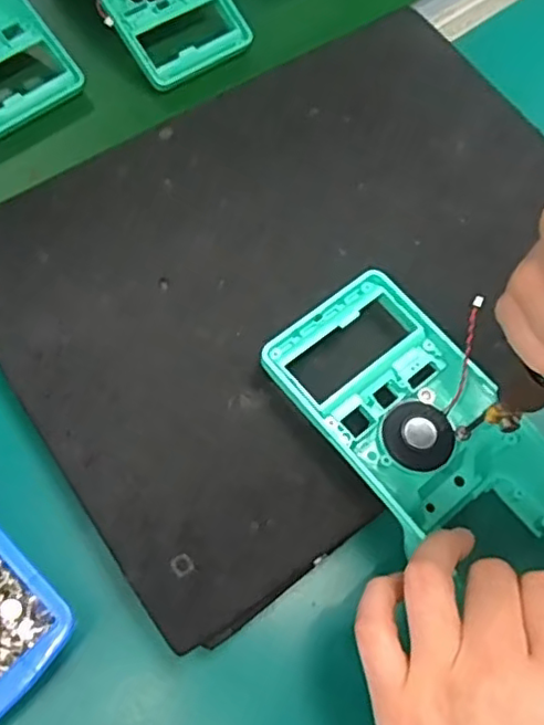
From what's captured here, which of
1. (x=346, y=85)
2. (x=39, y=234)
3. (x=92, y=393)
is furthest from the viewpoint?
(x=346, y=85)

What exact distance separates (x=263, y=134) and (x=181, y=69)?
0.303 feet

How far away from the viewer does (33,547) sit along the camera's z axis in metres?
0.314

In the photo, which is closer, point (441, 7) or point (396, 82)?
point (396, 82)

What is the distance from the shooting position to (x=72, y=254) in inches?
13.53

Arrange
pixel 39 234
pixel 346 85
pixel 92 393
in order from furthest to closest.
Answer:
1. pixel 346 85
2. pixel 39 234
3. pixel 92 393

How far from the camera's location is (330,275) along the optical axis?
0.356m

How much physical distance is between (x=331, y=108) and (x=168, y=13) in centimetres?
13.8

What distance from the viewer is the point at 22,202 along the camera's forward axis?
35.2 centimetres

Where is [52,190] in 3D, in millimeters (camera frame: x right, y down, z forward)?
(-122, -95, 359)

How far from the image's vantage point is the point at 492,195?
15.49 inches

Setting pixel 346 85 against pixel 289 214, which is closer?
pixel 289 214

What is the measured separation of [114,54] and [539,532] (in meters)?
0.403

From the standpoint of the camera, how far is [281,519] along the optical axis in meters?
0.300

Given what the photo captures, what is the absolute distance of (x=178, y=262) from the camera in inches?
13.84

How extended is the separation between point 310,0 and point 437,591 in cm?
45.4

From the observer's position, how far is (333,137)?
0.399m

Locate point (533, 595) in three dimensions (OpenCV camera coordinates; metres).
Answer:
(0.100, 0.090, 0.254)

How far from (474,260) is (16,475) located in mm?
271

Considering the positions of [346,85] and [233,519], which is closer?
[233,519]

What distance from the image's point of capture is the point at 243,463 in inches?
12.16

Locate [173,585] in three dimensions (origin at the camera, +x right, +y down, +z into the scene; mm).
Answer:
(-44, 99, 282)

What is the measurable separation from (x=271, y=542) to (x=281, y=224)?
0.575 feet
